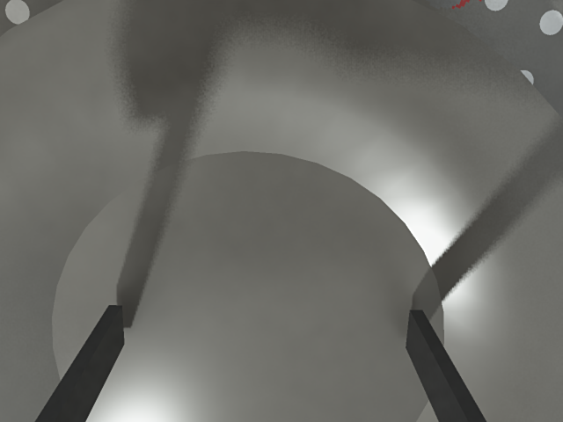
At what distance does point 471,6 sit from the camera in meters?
0.12

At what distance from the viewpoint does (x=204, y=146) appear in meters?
0.13

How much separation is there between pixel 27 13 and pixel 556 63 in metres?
0.12

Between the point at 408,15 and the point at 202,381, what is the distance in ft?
0.34

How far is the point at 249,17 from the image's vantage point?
0.11 meters

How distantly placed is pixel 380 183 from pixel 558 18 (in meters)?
0.06

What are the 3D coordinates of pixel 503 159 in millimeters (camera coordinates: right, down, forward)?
(50, -12, 120)

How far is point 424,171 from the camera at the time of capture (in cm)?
12.6

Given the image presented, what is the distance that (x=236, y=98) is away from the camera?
0.12 metres

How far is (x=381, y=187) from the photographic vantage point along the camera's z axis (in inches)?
5.16

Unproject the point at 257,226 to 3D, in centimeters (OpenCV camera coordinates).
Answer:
(-0.6, 0.4, 13.4)

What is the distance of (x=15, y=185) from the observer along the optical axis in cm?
12.3

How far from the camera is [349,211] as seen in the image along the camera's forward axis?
134mm

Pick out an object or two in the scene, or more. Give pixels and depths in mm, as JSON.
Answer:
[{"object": "plate", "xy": [275, 211], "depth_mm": 133}]
